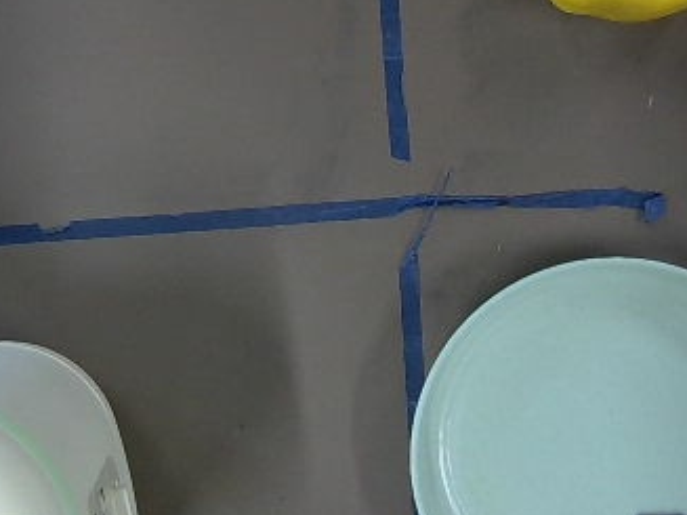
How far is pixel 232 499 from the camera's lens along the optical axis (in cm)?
51.9

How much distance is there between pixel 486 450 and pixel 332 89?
0.657ft

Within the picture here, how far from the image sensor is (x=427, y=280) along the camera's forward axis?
20.11 inches

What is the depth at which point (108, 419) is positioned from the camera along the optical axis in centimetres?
47.1

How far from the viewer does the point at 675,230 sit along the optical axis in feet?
1.685

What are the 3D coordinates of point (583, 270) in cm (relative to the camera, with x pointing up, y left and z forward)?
(-0.6, -11.9, 49.9)

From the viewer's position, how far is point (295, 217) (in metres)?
0.503

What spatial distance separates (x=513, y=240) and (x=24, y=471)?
0.895ft

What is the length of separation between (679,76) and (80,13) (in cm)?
30.8

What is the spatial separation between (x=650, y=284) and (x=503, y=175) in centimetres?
9.0

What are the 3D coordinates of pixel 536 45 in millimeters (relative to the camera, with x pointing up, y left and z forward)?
(109, -98, 498)

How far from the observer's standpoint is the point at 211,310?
0.507m

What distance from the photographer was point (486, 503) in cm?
51.2

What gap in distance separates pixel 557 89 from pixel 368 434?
203 mm

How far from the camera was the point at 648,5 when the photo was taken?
0.456 m

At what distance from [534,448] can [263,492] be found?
0.142m

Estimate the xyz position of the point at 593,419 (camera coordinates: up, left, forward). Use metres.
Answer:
(-0.082, -0.127, 0.514)

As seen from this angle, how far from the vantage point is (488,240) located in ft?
1.672
